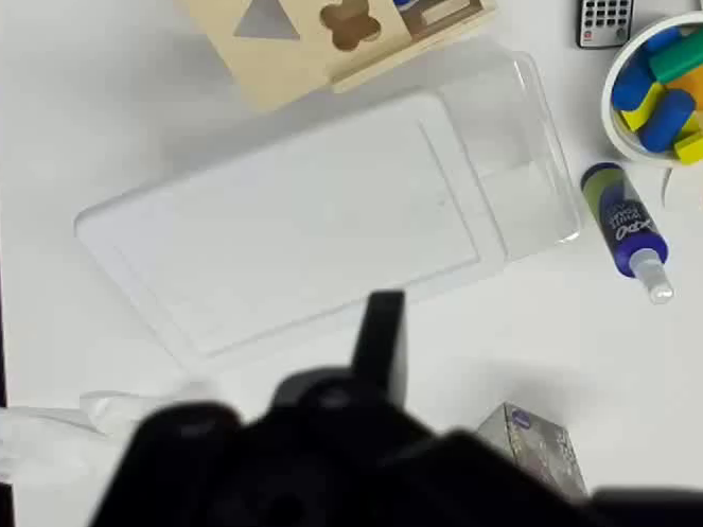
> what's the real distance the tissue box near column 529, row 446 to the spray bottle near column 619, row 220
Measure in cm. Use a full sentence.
Going straight from the tissue box near column 529, row 446 to the spray bottle near column 619, row 220 covers 35.7 centimeters.
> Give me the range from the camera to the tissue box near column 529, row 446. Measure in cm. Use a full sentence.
The estimated depth of the tissue box near column 529, row 446 from the camera is 94.7 centimeters.
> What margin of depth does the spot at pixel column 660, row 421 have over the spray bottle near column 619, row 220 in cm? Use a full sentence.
The distance from the camera to the spot at pixel column 660, row 421 minus the distance to the spray bottle near column 619, row 220 comes out to 31.6 centimeters.
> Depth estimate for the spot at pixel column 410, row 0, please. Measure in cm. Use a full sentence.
The spot at pixel column 410, row 0 lies at roughly 62.0 centimeters from the camera.
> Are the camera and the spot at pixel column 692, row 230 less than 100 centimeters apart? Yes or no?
Yes
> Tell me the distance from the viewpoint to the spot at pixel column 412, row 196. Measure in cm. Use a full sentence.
The spot at pixel column 412, row 196 appears at a camera distance of 66.5 centimeters.
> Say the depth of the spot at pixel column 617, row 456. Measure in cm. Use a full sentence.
The scene depth at the spot at pixel column 617, row 456 is 107.0 centimeters.
